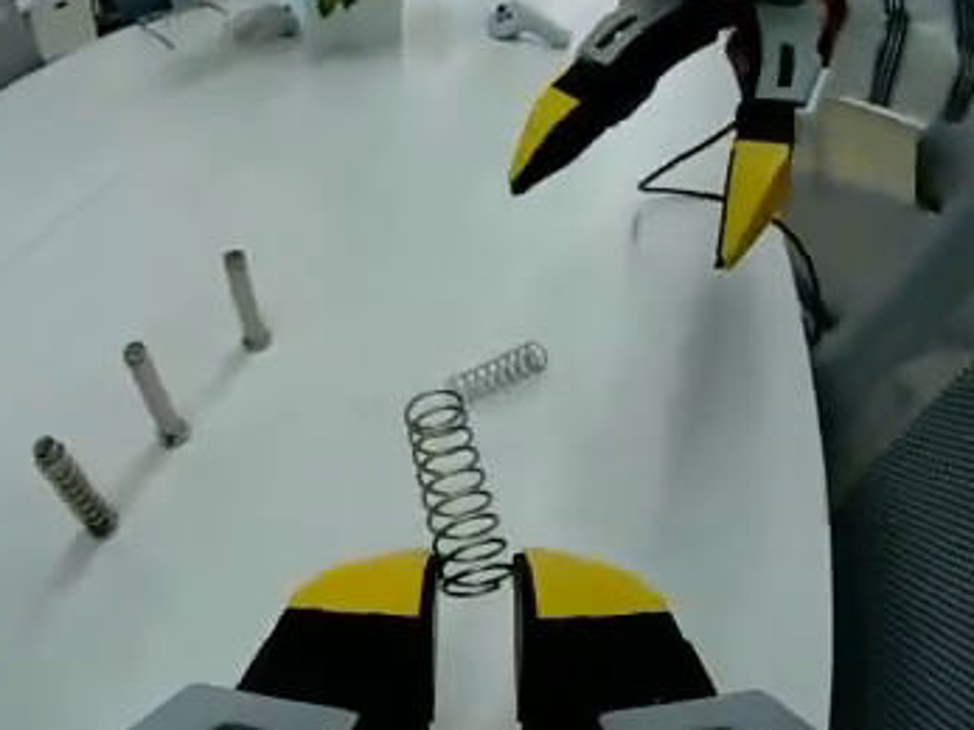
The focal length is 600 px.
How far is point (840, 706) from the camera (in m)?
0.184
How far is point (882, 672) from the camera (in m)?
0.175
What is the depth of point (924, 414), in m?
0.236
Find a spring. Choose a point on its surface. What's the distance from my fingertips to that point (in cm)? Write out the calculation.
Where the fingertips would meet: pixel (505, 560), depth ≈ 11.6 cm
Spring: pixel (523, 360), depth ≈ 30.0 cm
Forward = object depth - fingertip depth = 30.0 - 11.6 = 18.4 cm
Right of the fingertips ≈ 1.4 cm
Down from the fingertips ≈ -1.8 cm
Straight-line distance = √(forward² + right² + down²) = √(18.4² + 1.4² + (-1.8)²) = 18.5 cm
